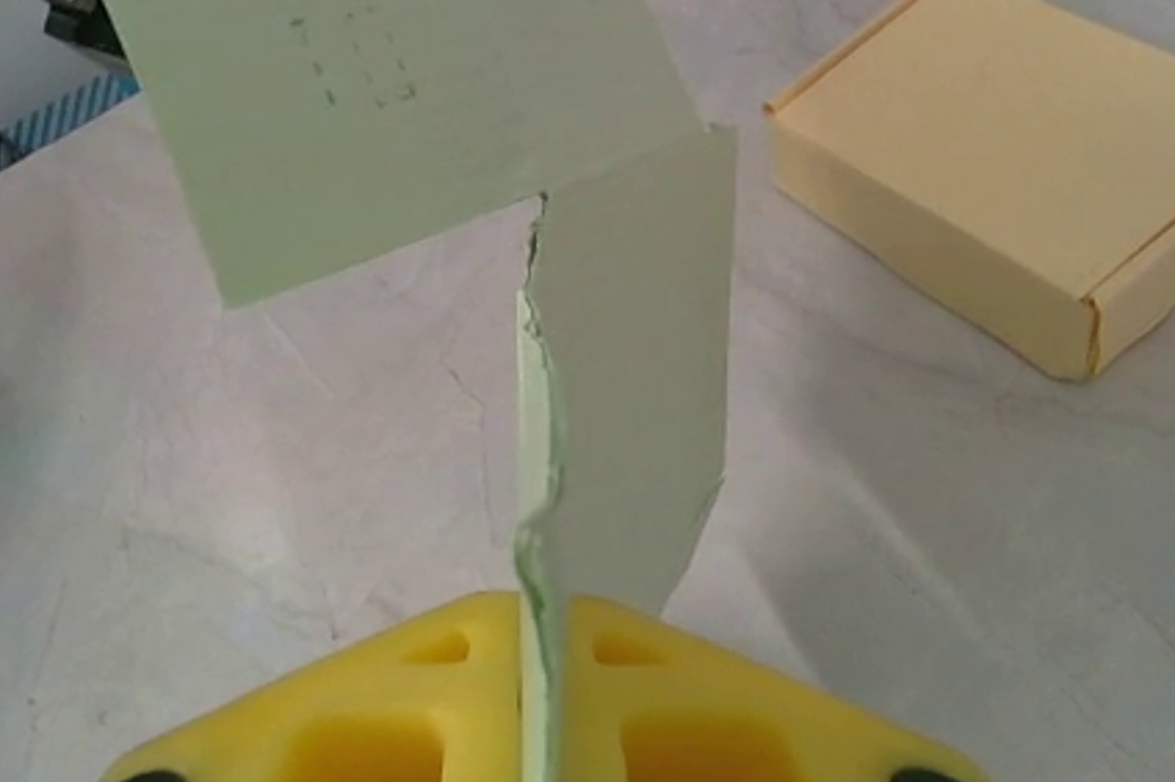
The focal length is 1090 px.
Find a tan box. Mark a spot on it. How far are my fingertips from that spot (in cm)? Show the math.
Where the fingertips would meet: pixel (535, 656), depth ≈ 9.3 cm
Tan box: pixel (1049, 172), depth ≈ 36.1 cm
Ahead = object depth - fingertip depth = 36.1 - 9.3 = 26.8 cm
Right of the fingertips ≈ 17.6 cm
Down from the fingertips ≈ -6.0 cm
Distance = sqrt(ahead^2 + right^2 + down^2) = sqrt(26.8^2 + 17.6^2 + (-6.0)^2) = 32.6 cm
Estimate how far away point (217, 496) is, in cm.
45.6
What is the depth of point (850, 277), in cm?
41.3
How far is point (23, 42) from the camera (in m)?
0.722
